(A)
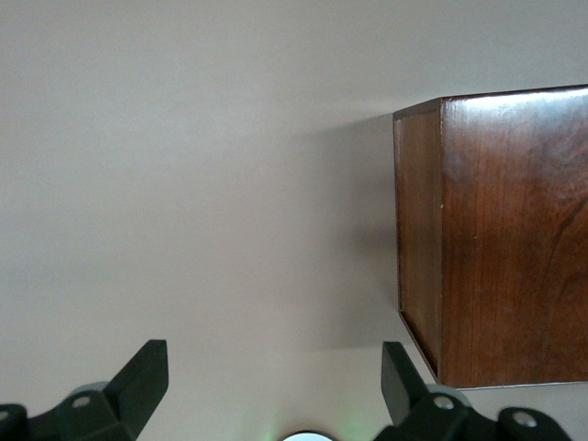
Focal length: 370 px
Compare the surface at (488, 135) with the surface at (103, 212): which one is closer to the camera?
The surface at (488, 135)

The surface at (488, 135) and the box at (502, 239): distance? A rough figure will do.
11 cm

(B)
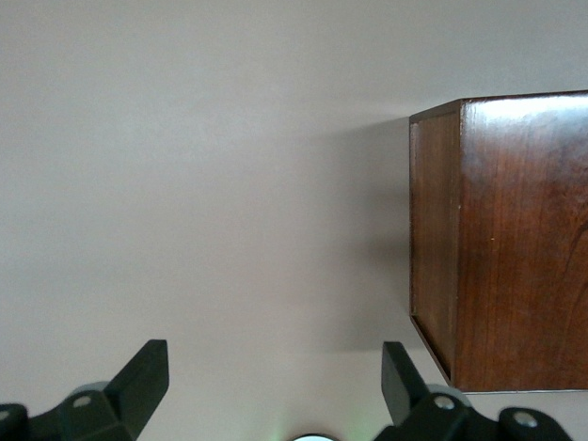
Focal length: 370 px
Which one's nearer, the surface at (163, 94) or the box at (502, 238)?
The box at (502, 238)

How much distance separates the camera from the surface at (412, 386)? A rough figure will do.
11 cm

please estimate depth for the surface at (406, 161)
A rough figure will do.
59 cm

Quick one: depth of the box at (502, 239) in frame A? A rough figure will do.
40 cm

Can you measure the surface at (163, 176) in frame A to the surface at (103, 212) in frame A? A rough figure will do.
13 cm

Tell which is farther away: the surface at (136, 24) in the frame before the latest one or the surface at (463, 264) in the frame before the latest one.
The surface at (136, 24) in the frame before the latest one

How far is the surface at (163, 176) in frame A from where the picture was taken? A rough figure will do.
61 cm

